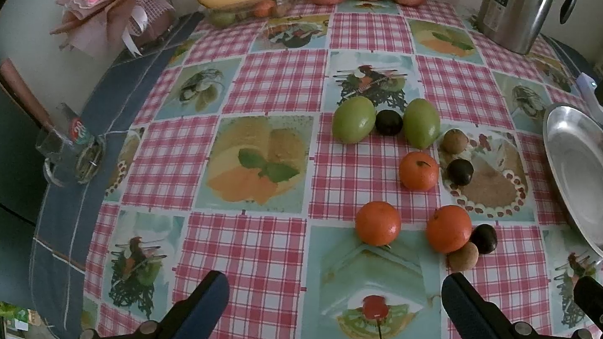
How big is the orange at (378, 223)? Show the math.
Physical span ≈ 3.6 cm
Endpoints: (355, 222), (400, 225)
Apparent span = √((400 − 355)² + (225 − 222)²) = 45 px
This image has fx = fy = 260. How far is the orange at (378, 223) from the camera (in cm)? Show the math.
Distance from the camera = focal length × physical span / apparent span = 260 × 3.6 / 45 = 20.8 cm
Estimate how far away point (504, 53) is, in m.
0.329
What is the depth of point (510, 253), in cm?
20.5
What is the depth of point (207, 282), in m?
0.087
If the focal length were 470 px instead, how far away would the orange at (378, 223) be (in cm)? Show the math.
Distance from the camera = focal length × physical span / apparent span = 470 × 3.6 / 45 = 37.6 cm
